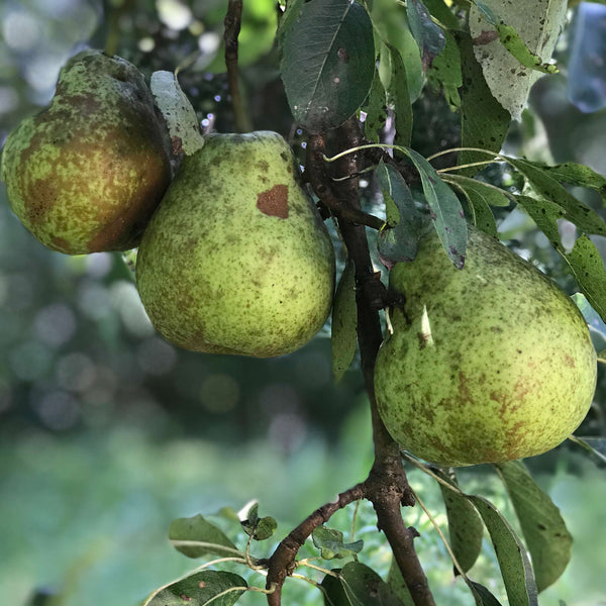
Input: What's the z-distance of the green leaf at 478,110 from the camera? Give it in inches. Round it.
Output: 18 in
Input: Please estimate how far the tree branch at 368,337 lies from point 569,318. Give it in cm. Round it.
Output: 8 cm
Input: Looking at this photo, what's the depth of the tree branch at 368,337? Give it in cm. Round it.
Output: 45 cm
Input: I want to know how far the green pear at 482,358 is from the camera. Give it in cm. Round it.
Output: 40 cm
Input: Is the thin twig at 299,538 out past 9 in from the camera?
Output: yes
